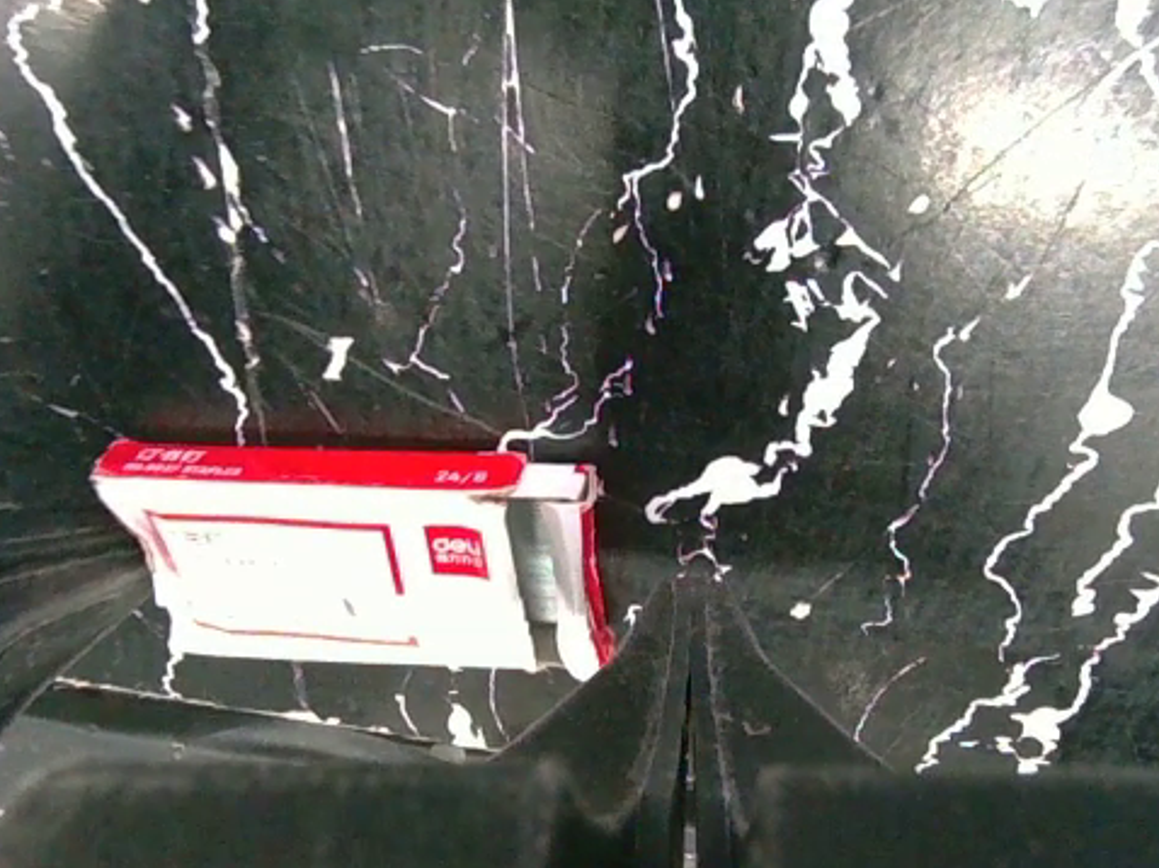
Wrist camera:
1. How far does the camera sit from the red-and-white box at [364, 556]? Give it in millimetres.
152
